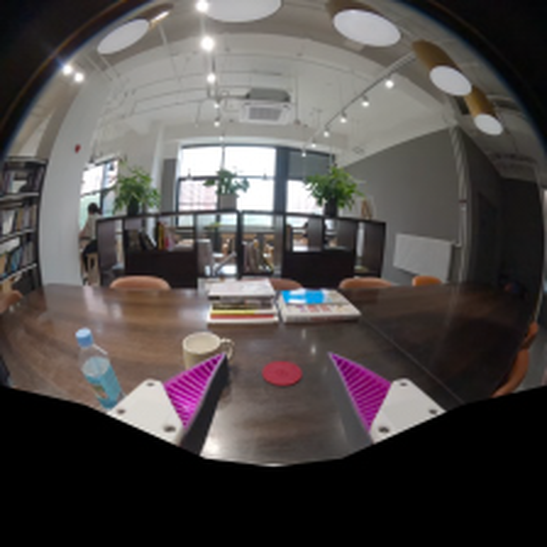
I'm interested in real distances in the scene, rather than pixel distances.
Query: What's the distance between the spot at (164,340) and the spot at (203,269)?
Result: 1.37 m
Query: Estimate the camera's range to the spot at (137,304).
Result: 0.77 m
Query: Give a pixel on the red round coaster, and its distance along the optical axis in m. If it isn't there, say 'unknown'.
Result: (284,374), 0.44 m
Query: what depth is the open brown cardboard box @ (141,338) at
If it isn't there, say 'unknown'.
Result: unknown
